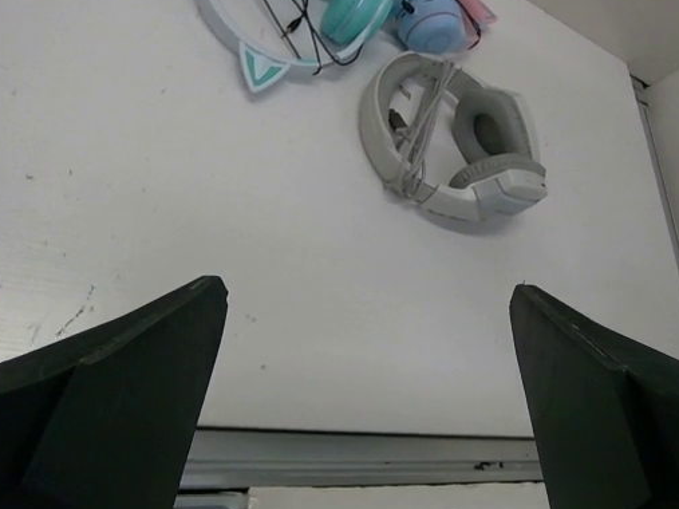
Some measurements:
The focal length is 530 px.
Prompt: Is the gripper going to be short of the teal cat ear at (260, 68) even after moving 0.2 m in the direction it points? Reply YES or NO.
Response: YES

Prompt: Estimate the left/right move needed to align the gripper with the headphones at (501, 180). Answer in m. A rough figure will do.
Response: right 0.12

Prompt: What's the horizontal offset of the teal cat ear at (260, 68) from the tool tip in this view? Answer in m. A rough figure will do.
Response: left 0.12

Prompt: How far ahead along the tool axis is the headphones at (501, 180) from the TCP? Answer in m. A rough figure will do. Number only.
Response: 0.30

